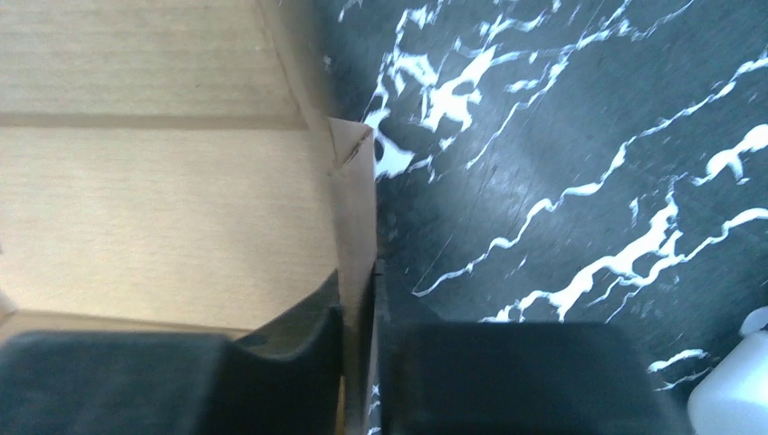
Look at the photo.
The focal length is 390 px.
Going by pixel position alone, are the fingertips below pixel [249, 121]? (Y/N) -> Y
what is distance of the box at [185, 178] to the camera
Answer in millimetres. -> 178 millimetres
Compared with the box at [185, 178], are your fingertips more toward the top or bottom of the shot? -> bottom
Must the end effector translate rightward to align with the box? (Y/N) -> N
